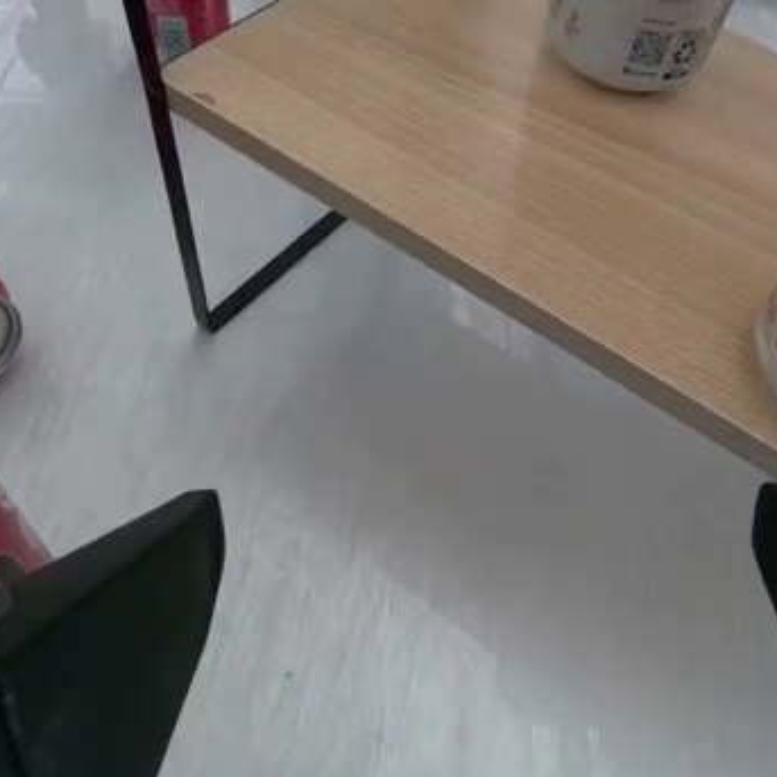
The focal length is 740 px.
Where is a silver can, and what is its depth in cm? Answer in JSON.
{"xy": [637, 44], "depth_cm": 26.8}
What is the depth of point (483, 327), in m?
0.410
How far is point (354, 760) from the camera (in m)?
0.283
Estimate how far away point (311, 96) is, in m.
0.267
